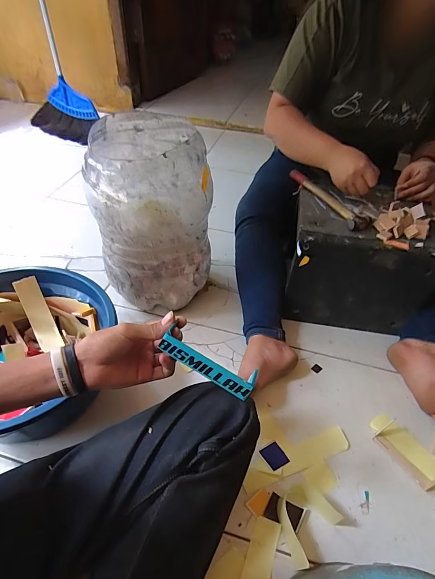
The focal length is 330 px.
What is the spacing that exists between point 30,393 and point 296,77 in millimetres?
830

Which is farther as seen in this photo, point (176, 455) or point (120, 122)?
point (120, 122)

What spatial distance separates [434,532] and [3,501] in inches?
23.95

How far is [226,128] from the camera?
5.292 ft

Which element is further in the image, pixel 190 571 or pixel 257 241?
pixel 257 241

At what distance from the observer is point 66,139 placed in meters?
1.538

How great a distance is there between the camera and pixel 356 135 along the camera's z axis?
35.66 inches

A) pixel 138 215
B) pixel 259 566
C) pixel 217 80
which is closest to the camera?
pixel 259 566

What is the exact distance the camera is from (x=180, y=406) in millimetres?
412

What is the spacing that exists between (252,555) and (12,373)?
40.9 centimetres

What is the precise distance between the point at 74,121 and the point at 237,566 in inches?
67.41

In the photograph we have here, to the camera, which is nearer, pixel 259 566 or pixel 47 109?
pixel 259 566

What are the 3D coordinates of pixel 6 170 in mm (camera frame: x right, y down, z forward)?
(-823, -425, 1385)

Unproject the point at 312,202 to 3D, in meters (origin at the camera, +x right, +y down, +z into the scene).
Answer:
(0.198, -0.163, 0.759)

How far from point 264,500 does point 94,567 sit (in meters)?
0.269

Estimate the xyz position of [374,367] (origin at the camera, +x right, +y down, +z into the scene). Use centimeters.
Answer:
(32.9, 17.4, 67.8)

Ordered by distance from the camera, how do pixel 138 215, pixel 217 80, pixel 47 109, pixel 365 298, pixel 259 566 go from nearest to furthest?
pixel 259 566 < pixel 138 215 < pixel 365 298 < pixel 47 109 < pixel 217 80

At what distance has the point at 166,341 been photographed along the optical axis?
0.352 meters

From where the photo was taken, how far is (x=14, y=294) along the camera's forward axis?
2.092 ft

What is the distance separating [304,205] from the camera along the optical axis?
0.759 metres

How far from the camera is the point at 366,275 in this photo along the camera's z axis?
67.1cm

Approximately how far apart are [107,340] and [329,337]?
1.748 feet

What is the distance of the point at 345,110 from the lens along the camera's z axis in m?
0.857
